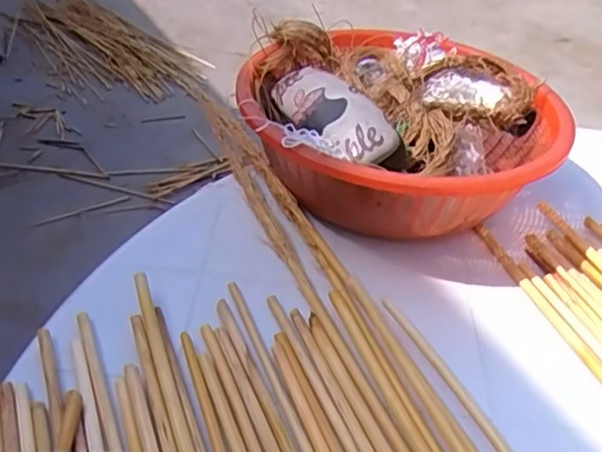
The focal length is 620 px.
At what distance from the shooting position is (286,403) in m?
0.375

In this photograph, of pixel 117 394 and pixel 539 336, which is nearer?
pixel 117 394

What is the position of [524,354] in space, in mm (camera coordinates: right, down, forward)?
(149, 86, 422)

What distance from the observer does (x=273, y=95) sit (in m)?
0.524

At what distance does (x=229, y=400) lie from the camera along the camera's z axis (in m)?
0.375

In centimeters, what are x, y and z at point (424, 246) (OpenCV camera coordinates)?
(9.8, 1.6, 49.6)

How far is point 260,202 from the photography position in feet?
1.718

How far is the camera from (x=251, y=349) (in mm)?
403

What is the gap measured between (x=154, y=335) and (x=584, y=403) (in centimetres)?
27.3

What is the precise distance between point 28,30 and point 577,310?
2.571 metres

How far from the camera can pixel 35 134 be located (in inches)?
72.37

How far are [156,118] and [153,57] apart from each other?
49.4 cm

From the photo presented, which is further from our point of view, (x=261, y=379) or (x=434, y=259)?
(x=434, y=259)

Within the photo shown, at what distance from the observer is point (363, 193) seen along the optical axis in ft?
1.420

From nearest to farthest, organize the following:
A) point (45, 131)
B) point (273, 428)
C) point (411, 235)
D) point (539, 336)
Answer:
1. point (273, 428)
2. point (539, 336)
3. point (411, 235)
4. point (45, 131)

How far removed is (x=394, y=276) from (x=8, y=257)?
48.33 inches

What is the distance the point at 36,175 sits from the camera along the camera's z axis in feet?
5.553

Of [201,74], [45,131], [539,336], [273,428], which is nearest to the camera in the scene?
[273,428]

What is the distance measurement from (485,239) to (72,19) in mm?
2320

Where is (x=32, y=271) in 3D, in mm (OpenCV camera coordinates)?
(-602, 101, 1367)

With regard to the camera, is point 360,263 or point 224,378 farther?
point 360,263

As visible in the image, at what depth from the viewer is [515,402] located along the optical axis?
398 mm

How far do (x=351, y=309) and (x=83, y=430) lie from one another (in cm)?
18.6
